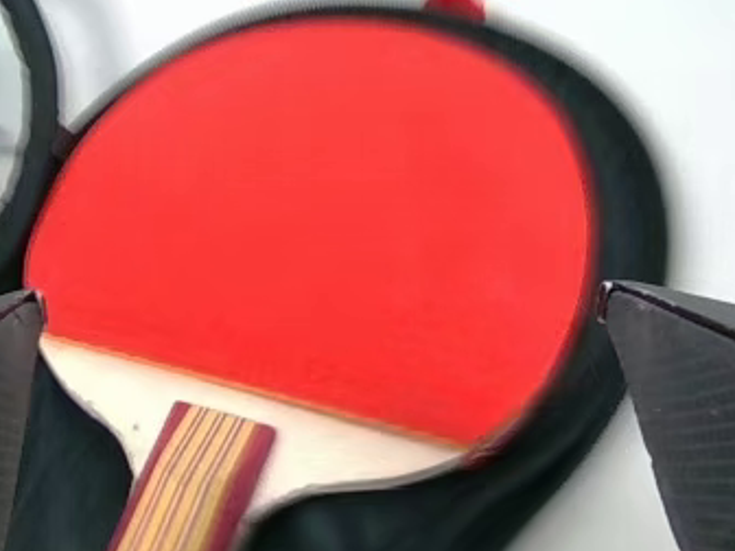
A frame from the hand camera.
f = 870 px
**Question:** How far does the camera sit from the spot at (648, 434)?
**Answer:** 10.4 cm

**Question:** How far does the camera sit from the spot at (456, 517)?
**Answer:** 20.3 cm

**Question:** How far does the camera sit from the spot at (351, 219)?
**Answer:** 23.8 cm

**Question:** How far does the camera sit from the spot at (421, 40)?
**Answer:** 27.5 cm

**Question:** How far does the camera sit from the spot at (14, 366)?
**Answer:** 9.1 cm

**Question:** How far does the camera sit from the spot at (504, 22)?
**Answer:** 29.9 cm

